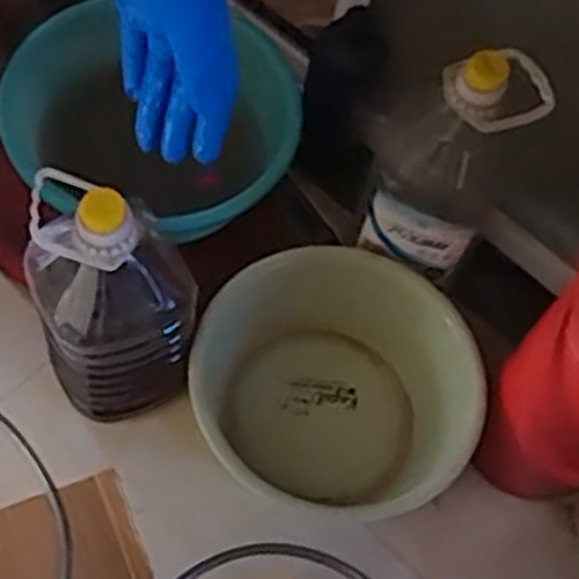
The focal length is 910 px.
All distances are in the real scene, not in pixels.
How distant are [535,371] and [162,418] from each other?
1.341 feet

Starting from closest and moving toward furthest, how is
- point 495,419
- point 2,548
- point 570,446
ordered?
point 2,548 < point 570,446 < point 495,419

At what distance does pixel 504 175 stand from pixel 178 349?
1.406 feet

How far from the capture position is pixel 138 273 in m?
0.814

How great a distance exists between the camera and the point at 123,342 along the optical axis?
0.848 meters

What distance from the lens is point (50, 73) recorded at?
110.3cm

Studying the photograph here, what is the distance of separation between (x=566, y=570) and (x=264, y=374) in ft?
1.310

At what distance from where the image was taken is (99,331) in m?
0.839

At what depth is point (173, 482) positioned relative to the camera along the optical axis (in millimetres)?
994

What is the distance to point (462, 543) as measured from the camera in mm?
1011

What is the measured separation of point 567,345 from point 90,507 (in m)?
0.449

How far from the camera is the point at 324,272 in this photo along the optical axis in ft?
3.469

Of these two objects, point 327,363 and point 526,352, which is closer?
point 526,352

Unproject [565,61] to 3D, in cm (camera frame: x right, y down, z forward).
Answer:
(28.1, -23.0, 99.2)

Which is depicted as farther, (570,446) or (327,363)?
(327,363)

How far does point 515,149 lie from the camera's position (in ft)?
3.501

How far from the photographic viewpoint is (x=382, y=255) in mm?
1029

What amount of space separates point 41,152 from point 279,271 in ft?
1.016

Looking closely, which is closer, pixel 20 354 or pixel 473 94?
pixel 473 94

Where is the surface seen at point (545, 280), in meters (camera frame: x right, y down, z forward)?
(0.315, -0.008, 1.165)

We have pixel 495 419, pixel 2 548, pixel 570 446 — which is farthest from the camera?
pixel 495 419

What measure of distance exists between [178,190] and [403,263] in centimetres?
28.5

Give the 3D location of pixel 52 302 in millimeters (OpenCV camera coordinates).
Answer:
(-223, 12, 841)
